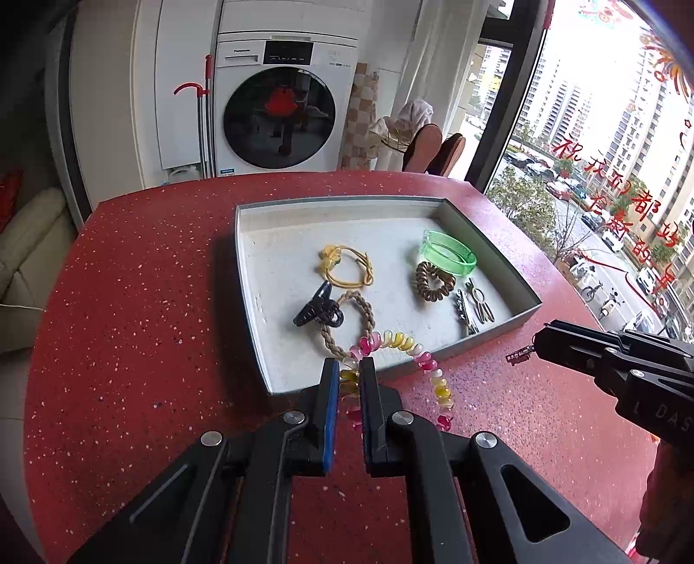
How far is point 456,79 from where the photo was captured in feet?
2.542

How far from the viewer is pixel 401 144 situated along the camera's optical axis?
917 millimetres

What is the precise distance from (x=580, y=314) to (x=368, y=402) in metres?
0.417

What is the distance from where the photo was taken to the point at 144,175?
667 millimetres

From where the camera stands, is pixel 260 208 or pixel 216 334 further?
pixel 260 208

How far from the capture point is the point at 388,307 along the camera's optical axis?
24.2 cm

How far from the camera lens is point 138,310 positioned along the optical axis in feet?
0.630

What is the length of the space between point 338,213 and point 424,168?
0.746 meters

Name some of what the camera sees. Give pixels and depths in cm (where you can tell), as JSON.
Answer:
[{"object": "grey tray", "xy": [490, 334], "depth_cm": 21.7}, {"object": "pink-yellow spiral bracelet", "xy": [427, 365]}]

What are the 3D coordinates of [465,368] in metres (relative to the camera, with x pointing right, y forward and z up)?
(0.103, 0.218, -0.064)

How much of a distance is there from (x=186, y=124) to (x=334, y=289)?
1.119m

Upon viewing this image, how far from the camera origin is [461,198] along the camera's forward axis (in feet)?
1.522

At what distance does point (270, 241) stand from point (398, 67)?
1.300 metres

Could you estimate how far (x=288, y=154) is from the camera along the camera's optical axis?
3.545ft

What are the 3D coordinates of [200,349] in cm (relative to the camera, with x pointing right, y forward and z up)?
(-11.8, 18.5, -4.1)

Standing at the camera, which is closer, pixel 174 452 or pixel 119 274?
pixel 174 452

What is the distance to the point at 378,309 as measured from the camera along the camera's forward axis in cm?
23.9

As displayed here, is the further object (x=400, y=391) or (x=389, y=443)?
(x=400, y=391)
